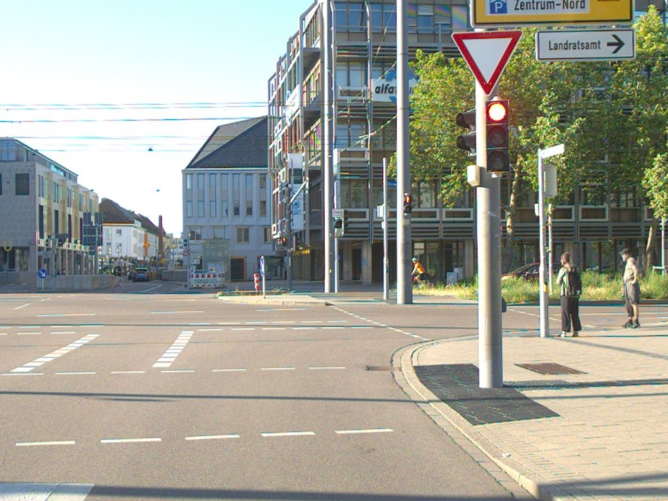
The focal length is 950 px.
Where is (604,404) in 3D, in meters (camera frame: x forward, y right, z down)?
(9.69, 2.73, 1.48)

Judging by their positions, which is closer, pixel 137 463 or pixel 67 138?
pixel 137 463

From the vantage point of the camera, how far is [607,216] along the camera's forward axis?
69087 mm

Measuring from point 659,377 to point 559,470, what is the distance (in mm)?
5483

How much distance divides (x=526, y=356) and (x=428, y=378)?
9.97 ft

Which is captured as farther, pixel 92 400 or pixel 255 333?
pixel 255 333

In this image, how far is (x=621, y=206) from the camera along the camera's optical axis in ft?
231

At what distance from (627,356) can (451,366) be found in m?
2.80

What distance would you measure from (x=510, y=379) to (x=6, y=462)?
22.5ft

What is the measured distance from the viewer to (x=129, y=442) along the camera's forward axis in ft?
26.0

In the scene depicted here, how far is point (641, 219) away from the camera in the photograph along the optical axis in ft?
229

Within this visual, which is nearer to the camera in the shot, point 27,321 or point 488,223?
point 27,321

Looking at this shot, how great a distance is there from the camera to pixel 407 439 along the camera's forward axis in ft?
26.8

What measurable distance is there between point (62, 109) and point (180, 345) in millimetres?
18765

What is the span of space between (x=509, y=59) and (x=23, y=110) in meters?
25.4

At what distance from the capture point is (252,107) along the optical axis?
113 feet

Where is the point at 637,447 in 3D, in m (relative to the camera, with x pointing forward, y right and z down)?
(7.55, 2.39, 1.48)

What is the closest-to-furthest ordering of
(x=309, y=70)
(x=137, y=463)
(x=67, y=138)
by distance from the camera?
1. (x=137, y=463)
2. (x=67, y=138)
3. (x=309, y=70)

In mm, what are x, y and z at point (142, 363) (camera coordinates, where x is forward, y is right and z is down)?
(13679, -2794, 1575)

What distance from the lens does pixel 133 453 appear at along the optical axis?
7442 mm

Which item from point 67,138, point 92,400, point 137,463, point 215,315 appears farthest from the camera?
point 67,138

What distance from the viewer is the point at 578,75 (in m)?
60.4

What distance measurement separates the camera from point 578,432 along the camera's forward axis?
27.3 feet
